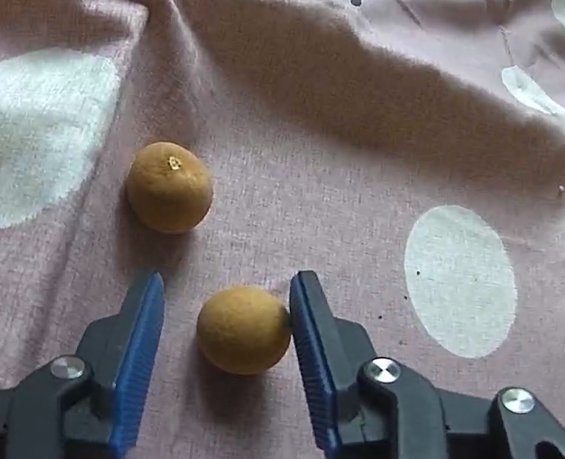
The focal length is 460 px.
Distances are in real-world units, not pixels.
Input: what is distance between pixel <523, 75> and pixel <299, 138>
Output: Approximately 0.226 metres.
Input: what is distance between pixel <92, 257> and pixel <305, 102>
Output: Approximately 0.107 metres.
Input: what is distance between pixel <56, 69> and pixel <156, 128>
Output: Approximately 0.039 metres.
